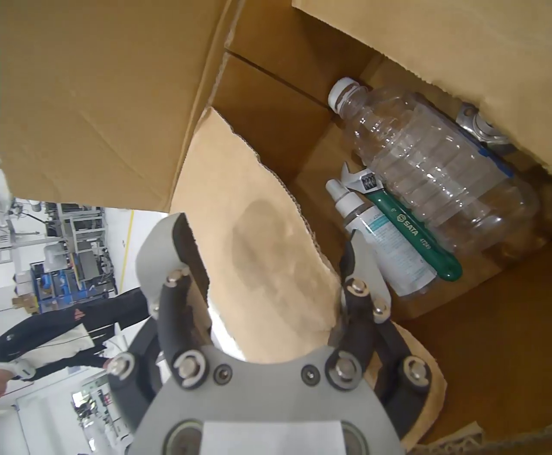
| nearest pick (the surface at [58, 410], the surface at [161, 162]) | The surface at [161, 162] |
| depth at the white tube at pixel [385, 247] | 18.4 centimeters |
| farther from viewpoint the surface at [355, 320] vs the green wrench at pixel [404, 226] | The green wrench at pixel [404, 226] |
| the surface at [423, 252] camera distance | 17.0 centimeters |
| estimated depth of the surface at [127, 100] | 12.6 centimeters |
